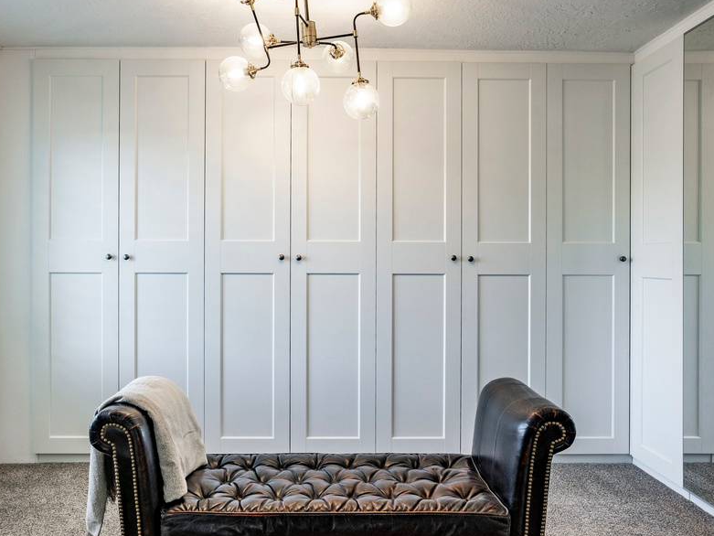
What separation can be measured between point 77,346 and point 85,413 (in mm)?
408

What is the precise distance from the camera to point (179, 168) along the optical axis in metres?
3.31

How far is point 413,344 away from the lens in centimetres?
340

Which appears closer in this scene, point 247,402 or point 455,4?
point 455,4

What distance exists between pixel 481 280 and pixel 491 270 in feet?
0.28

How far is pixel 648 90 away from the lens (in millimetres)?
3386

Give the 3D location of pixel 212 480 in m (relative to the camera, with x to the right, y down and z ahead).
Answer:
(-0.53, 0.78, 2.02)

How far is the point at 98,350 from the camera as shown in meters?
3.28

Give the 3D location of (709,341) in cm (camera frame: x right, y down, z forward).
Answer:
(168, 35, 277)

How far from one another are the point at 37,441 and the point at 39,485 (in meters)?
0.38

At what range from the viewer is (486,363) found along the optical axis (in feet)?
11.3

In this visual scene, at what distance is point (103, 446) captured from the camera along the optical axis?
1770 millimetres

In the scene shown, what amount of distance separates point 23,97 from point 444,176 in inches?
101

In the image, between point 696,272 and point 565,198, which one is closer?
point 696,272

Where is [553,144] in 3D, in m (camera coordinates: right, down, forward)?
(1.19, -0.75, 3.48)

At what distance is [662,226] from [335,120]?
76.9 inches

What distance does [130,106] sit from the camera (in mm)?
3275

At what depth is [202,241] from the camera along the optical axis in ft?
10.8

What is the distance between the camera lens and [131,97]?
3.28 metres

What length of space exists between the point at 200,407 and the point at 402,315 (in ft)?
4.37

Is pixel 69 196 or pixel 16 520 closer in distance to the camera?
pixel 16 520
